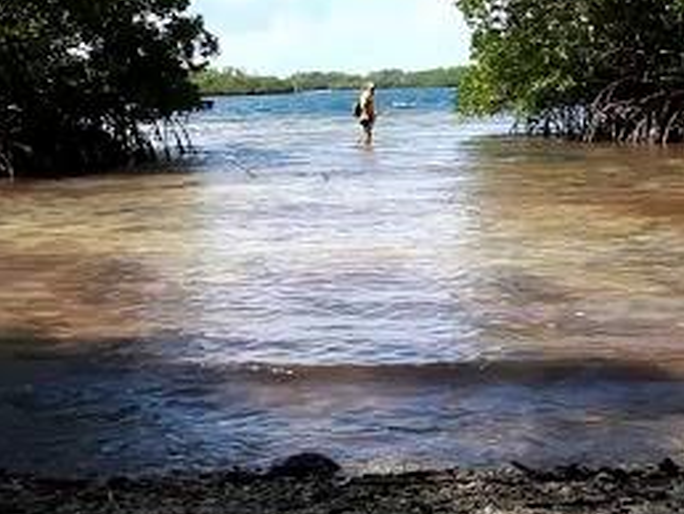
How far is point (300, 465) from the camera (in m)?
5.164
